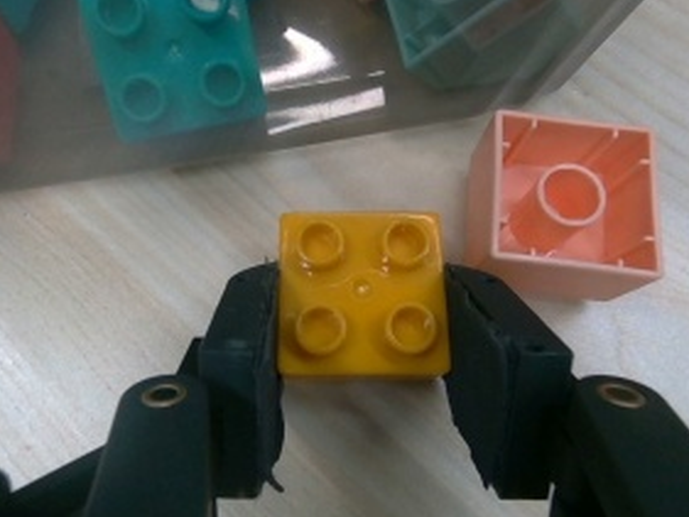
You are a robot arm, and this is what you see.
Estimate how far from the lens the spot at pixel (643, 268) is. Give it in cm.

Approximately 10.3 cm.

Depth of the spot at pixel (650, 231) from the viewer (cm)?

Roughly 10.4 cm from the viewpoint.

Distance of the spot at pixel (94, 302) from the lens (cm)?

The camera is 11.7 cm from the spot at pixel (94, 302).

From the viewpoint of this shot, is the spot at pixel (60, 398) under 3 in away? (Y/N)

N

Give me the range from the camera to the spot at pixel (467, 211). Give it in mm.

Somewhere near 126 mm.

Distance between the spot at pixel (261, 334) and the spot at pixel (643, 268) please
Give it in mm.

Just about 75 mm.

